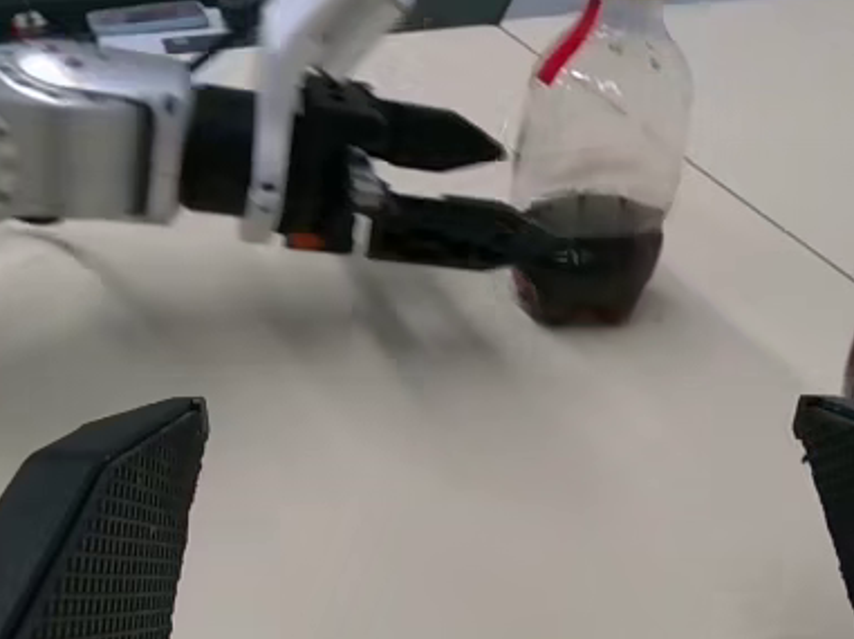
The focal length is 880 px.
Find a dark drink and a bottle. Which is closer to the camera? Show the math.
Dark drink: at (590, 283), depth: about 37.5 cm
Bottle: at (610, 93), depth: about 33.4 cm
Comparison: 33.4 < 37.5
Closer: bottle
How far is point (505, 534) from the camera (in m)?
0.297
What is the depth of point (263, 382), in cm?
35.2
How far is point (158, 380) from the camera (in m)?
0.349
